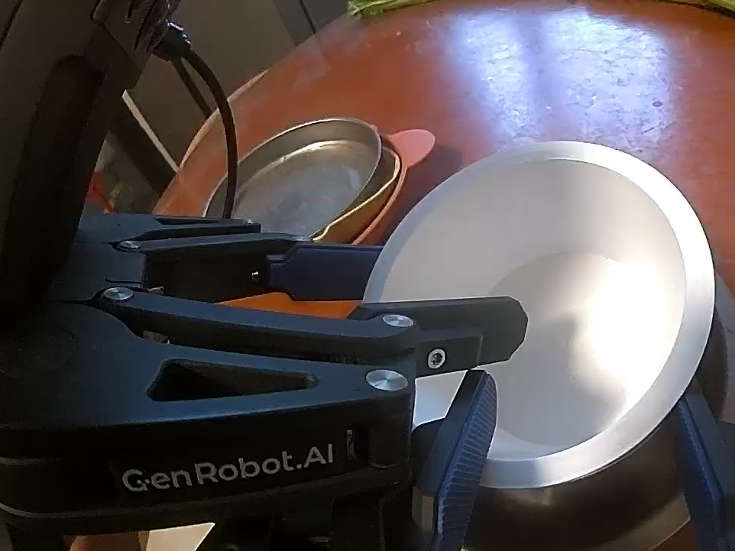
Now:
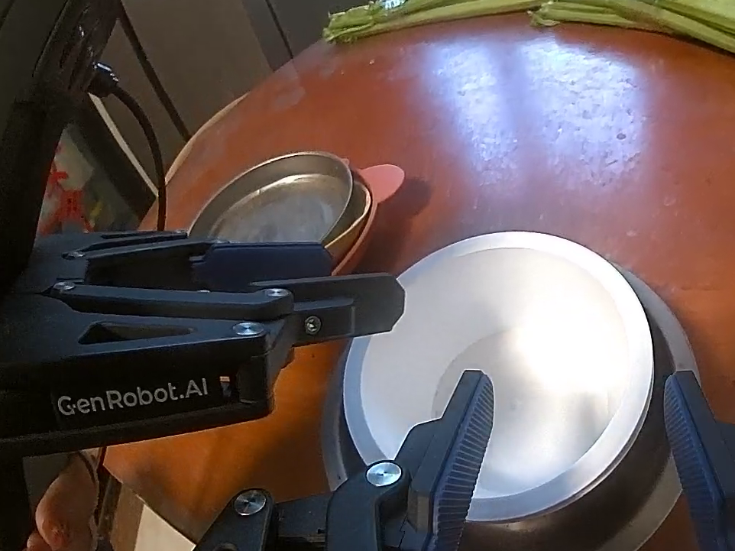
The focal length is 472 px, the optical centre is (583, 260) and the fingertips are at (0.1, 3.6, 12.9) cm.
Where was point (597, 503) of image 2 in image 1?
[638, 473]
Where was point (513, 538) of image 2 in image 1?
[543, 512]
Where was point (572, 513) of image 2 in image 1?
[610, 482]
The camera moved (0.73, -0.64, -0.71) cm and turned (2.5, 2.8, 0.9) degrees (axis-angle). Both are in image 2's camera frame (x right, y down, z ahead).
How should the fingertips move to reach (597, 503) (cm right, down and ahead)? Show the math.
Match in image 1: (638, 473)
Lens distortion: too large to triangulate
Estimated depth: about 12.9 cm
Right of the camera: about 0.4 cm
Down from the camera: about 7.3 cm
From the fingertips = (right, down, depth) - fingertips = (0.4, 7.3, 12.9) - (0.1, 3.6, 12.9) = (0.3, 3.7, 0.0) cm
Is that point where the fingertips would close? no
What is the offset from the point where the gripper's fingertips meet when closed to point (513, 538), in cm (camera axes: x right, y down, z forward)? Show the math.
Match in image 1: (543, 512)
Lens distortion: too large to triangulate
Estimated depth: about 12.6 cm
Right of the camera: about -2.2 cm
Down from the camera: about 8.6 cm
From the fingertips = (right, down, depth) - fingertips = (-2.2, 8.6, 12.6) - (0.1, 3.6, 12.9) = (-2.3, 5.0, -0.3) cm
Is that point where the fingertips would close? no
